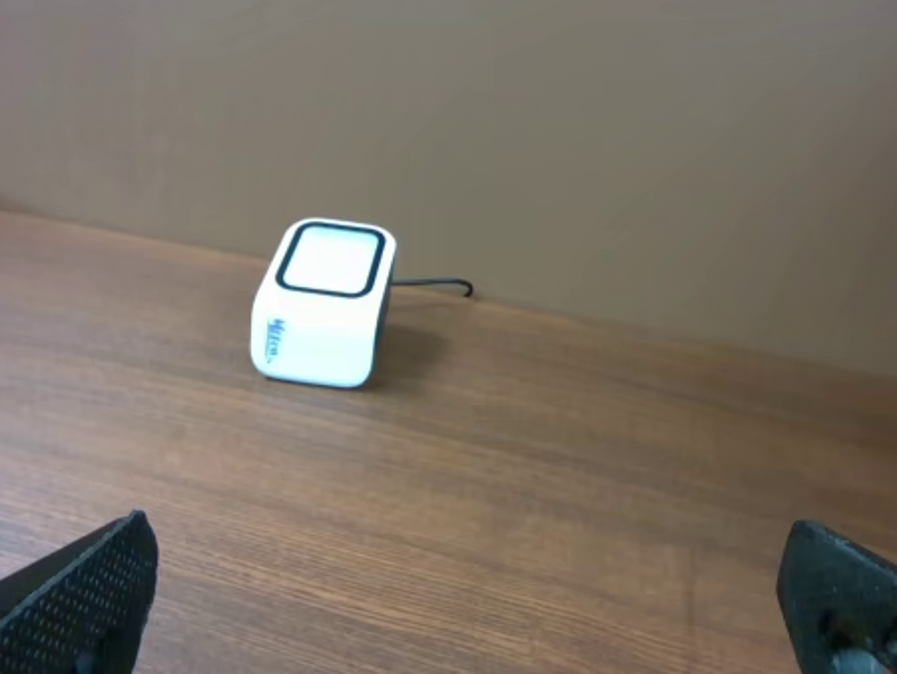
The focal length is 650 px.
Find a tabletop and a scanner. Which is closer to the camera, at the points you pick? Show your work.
Tabletop: pixel (636, 515), depth ≈ 38.7 cm
Scanner: pixel (325, 300), depth ≈ 46.1 cm
Depths: 38.7 < 46.1
Closer: tabletop
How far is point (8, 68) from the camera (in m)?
0.649
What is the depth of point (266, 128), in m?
0.620
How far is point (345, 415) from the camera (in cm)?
44.3
